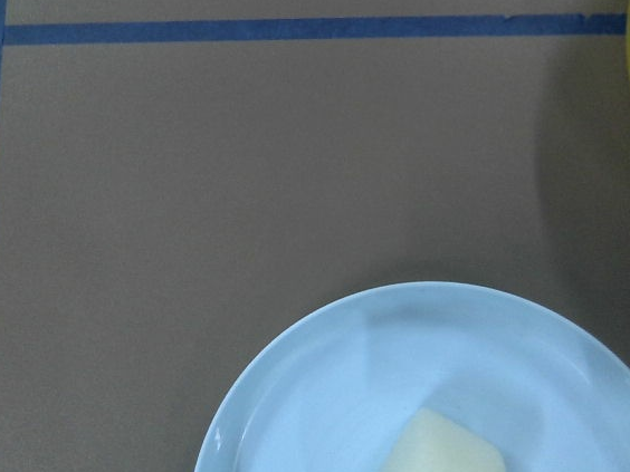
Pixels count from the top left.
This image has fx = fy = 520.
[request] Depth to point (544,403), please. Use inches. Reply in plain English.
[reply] 7.9 in.
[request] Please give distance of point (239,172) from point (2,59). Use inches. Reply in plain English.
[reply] Close to 5.0 in.
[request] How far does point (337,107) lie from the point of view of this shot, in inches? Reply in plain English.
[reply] I'd say 8.9 in.
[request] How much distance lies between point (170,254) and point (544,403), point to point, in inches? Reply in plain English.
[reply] Straight line: 6.4 in.
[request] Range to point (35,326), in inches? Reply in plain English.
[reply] I'd say 9.0 in.
